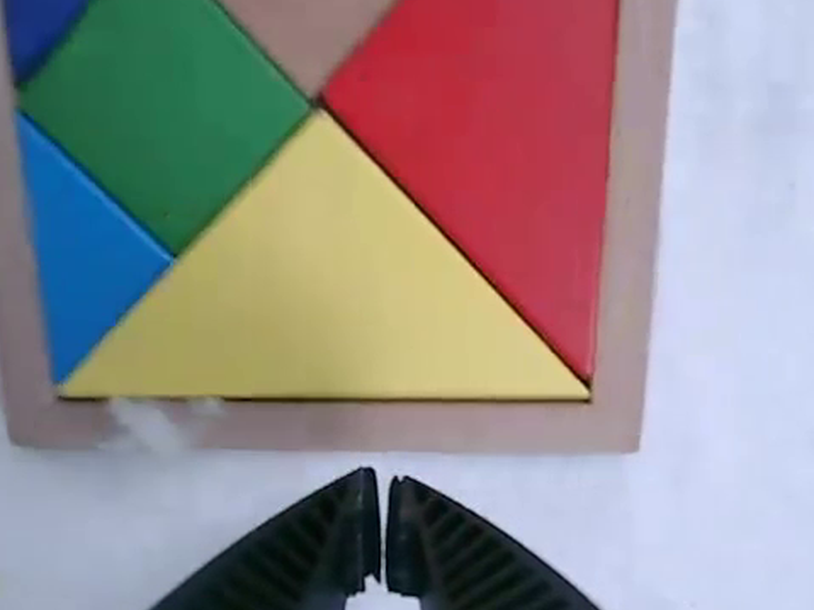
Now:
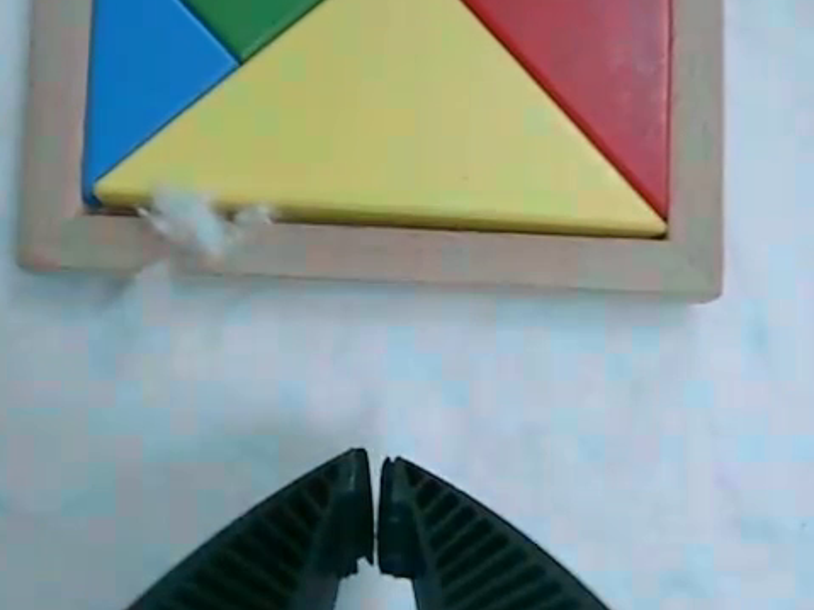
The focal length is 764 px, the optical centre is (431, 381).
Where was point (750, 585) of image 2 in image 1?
out of view
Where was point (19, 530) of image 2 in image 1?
[56, 599]
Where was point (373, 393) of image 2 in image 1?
hidden
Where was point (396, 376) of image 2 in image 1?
hidden
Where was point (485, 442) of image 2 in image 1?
hidden
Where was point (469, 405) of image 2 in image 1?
hidden
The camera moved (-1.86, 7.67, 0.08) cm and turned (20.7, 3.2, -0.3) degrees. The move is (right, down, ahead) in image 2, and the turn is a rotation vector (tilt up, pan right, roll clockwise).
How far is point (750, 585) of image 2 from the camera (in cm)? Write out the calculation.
Match in image 1: out of view, so can't triangulate
Estimated depth ≈ 14.4 cm
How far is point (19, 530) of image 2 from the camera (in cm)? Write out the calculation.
Match in image 1: (56, 599)
Lens distortion: small
With the camera's turn undone = (56, 599) rotated by (-20.7, -3.2, 0.3) degrees = (-84, 961)
Shift in y = 961 - 530 = 431 px
Pixels from centre = 961 - 381 = 580 px
Depth = (focal length × move down - pixels from centre × move ahead) / shift = (764 × 7.67 - 580 × 0.08) / 431 = (5859.88 - 46.4) / 431 = 5813.48 / 431 = 13.5 cm
